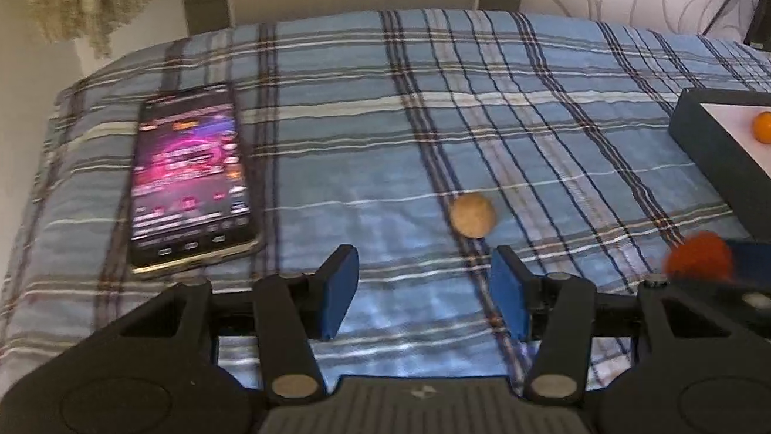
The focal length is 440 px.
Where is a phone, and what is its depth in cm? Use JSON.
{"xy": [192, 172], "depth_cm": 23.4}
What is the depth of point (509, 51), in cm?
37.9
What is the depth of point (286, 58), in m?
0.335
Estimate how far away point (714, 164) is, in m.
0.273
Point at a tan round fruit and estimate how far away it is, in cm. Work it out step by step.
Position in the image: (472, 215)
Edges: (467, 193), (478, 239)
Apparent size = √((478 - 467)² + (239 - 193)²) = 47 px
Real size ≈ 2.5 cm
Distance from the camera = focal length · real size / apparent size = 440 · 2.5 / 47 = 23.4 cm
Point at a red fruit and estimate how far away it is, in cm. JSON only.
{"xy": [701, 253], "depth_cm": 14.3}
